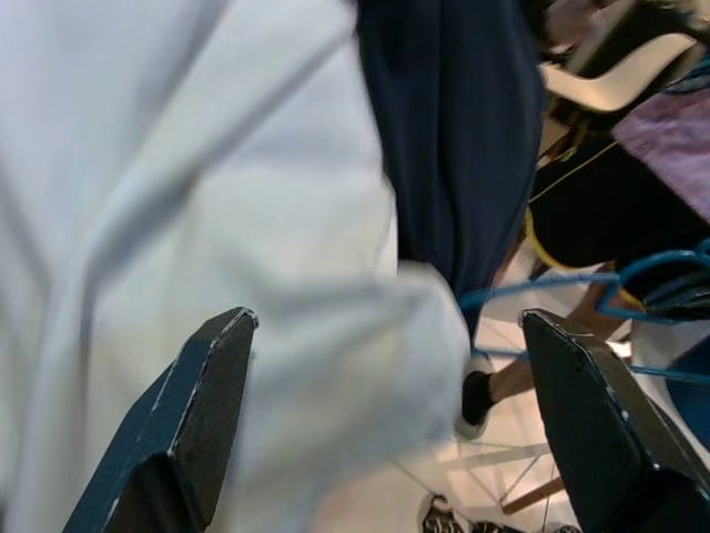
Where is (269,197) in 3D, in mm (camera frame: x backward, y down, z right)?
(-129, -20, -25)

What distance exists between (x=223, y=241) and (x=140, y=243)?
0.073 ft

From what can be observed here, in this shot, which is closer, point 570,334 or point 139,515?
point 139,515

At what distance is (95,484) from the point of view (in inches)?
2.60

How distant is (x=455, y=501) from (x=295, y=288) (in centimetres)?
96.4

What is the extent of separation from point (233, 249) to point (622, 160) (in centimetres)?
76.2

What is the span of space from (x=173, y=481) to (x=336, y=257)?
0.069 meters

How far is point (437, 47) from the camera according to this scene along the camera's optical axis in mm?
183

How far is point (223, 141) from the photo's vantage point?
0.421 ft

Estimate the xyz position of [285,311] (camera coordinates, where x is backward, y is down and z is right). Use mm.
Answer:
(-117, 12, -19)

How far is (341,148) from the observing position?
13.8cm

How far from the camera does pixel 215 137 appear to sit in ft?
0.420

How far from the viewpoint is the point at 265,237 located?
132mm

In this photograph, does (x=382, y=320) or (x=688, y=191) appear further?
(x=688, y=191)

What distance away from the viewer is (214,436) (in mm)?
82

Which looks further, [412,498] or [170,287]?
[412,498]

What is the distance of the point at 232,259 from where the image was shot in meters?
0.131

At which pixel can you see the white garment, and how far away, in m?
(190,222), 0.125 m
